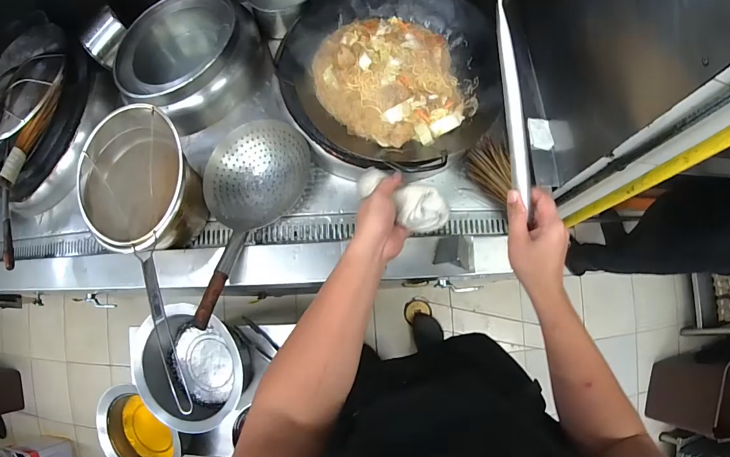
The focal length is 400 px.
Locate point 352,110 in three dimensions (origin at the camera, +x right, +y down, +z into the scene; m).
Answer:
(-0.030, -0.230, 0.755)

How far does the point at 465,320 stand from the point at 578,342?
3.511ft

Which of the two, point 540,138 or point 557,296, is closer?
point 557,296

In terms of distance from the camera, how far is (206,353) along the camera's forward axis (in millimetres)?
951

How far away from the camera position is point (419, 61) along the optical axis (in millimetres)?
764

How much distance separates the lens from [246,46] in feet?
2.63

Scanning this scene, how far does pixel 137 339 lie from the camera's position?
0.83 metres

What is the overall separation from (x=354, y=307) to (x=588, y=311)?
1317 mm

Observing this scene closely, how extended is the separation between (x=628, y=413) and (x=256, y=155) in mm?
810

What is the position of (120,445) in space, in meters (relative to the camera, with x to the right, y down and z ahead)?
(-0.674, 0.539, 0.787)

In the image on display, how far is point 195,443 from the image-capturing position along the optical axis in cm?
91.7

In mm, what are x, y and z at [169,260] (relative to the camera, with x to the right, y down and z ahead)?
(-399, 57, 736)

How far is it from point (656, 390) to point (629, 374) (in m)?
0.17

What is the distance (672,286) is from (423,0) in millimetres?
1659

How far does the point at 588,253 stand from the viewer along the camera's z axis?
1427mm

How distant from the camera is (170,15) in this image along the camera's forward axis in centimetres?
76.3

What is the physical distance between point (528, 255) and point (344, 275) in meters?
0.22

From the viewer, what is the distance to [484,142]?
0.79 m

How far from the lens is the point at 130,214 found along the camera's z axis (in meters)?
0.62
